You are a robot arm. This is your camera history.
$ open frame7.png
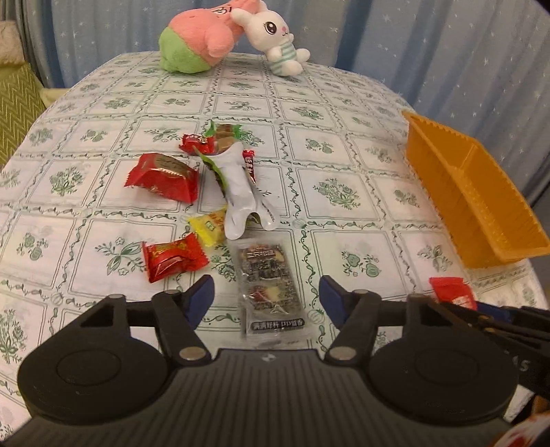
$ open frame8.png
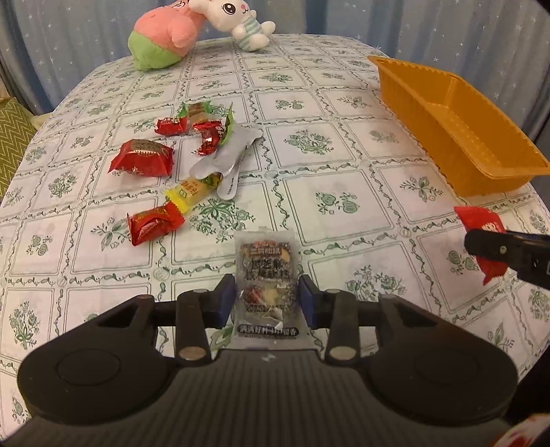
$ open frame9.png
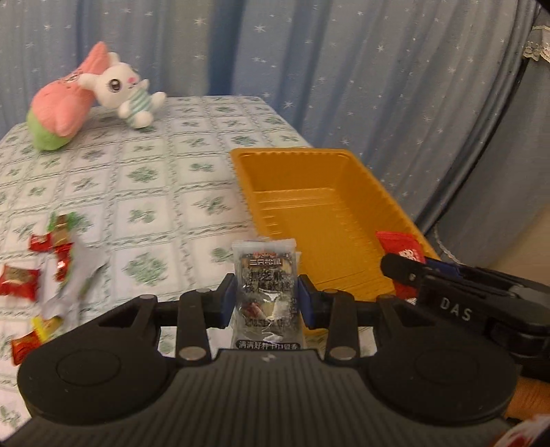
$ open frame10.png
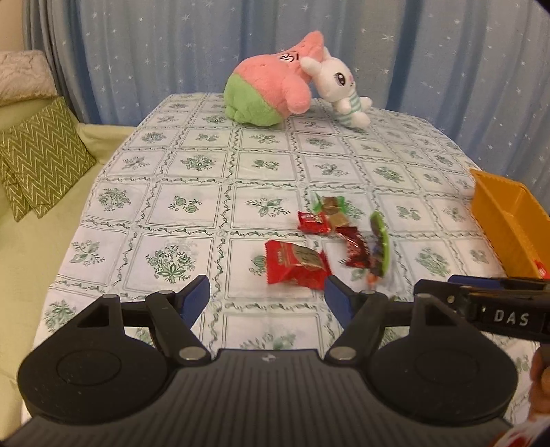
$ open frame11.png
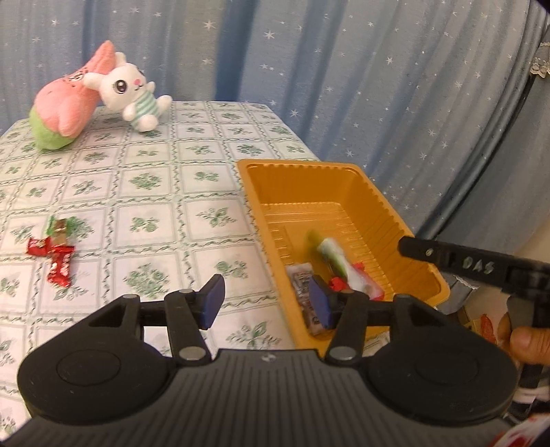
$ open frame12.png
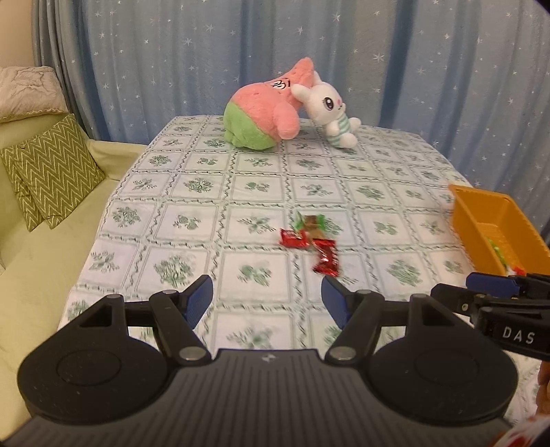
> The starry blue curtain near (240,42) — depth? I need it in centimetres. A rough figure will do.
Along the camera's viewing axis, the starry blue curtain near (240,42) is 72 cm out.
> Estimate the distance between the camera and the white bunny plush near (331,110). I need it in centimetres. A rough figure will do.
The depth of the white bunny plush near (331,110) is 49 cm.
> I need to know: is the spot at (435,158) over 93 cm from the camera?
no
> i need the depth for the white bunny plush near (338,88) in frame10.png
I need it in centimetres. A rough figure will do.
The depth of the white bunny plush near (338,88) in frame10.png is 43 cm.
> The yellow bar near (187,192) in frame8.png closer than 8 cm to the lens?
no
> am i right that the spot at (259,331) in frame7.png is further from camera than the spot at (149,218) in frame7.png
no
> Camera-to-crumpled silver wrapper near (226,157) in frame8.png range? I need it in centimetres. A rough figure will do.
Along the camera's viewing axis, the crumpled silver wrapper near (226,157) in frame8.png is 22 cm out.
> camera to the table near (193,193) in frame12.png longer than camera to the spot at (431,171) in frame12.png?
no
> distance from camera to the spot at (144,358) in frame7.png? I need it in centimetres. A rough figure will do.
Along the camera's viewing axis, the spot at (144,358) in frame7.png is 5 cm out.
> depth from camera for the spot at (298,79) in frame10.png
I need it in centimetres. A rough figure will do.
The distance from the camera to the spot at (298,79) in frame10.png is 39 cm.
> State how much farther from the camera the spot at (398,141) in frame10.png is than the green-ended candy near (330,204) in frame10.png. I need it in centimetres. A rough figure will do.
From the viewpoint, the spot at (398,141) in frame10.png is farther than the green-ended candy near (330,204) in frame10.png by approximately 19 cm.
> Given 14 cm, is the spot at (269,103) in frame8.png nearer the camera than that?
no
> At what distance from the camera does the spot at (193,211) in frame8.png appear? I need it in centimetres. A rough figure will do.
The distance from the camera to the spot at (193,211) in frame8.png comes out to 21 cm.
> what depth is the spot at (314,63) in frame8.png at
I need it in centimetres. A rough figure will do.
In camera coordinates, the spot at (314,63) in frame8.png has a depth of 41 cm.
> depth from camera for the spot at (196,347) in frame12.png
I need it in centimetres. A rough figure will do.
The spot at (196,347) in frame12.png lies at roughly 6 cm from the camera.
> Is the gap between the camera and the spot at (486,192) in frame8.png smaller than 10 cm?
no
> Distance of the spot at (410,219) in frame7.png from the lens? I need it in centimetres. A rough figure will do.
Seen from the camera, the spot at (410,219) in frame7.png lies at a depth of 26 cm.
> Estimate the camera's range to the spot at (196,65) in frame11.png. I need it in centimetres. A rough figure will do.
From the lens, the spot at (196,65) in frame11.png is about 58 cm away.
